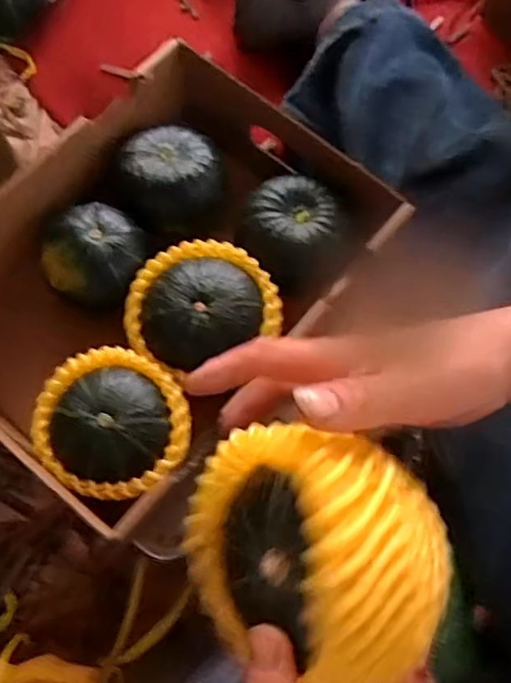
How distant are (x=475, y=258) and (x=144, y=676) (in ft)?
1.407

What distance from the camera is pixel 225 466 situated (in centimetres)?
26.4

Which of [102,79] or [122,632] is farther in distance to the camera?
[102,79]

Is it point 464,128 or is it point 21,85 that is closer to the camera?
point 464,128

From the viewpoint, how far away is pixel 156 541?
0.444 meters

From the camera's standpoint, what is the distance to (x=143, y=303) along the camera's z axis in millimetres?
453

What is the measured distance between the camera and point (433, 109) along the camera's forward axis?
0.585 m

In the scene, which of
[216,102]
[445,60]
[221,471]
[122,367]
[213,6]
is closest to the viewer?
[221,471]

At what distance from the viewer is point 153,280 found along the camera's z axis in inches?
18.15

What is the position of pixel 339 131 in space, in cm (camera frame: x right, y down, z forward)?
(8.2, -20.7, 59.0)

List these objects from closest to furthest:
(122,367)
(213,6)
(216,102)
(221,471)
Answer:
(221,471) < (122,367) < (216,102) < (213,6)

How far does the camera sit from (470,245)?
448mm

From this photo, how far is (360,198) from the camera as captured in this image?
1.609 feet

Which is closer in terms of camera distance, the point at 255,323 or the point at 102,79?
the point at 255,323

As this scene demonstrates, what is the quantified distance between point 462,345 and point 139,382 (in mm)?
252

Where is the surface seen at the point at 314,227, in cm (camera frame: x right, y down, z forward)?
(4.6, -9.0, 46.9)

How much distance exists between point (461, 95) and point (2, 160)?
464 mm

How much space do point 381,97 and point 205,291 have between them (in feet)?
1.001

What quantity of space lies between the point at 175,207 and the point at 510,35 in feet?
1.910

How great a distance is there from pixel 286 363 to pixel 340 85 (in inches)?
17.86

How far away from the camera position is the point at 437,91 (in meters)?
0.603

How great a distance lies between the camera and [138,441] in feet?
1.341

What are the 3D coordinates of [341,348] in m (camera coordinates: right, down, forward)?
(0.041, 0.004, 0.277)
